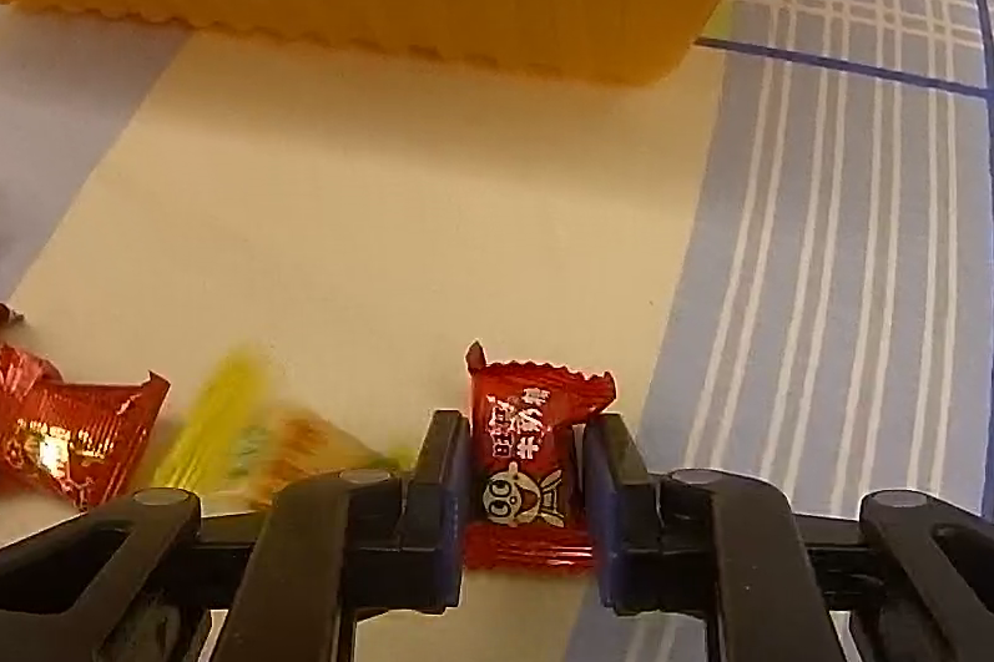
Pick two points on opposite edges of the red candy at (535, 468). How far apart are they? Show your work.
True size ~ 3.2 cm
Endpoints: (529, 568), (542, 363)
Size in pixels = sqrt((542 - 529)**2 + (568 - 363)**2) = 205 px
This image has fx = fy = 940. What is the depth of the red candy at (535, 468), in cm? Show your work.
Distance from the camera = focal length * true size / size in pixels = 940 * 3.2 / 205 = 14.7 cm
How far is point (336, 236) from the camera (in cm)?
20.8
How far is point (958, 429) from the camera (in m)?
0.172
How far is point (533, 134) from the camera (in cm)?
22.5
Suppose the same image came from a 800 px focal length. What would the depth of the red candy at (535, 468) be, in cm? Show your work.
Distance from the camera = focal length * true size / size in pixels = 800 * 3.2 / 205 = 12.5 cm
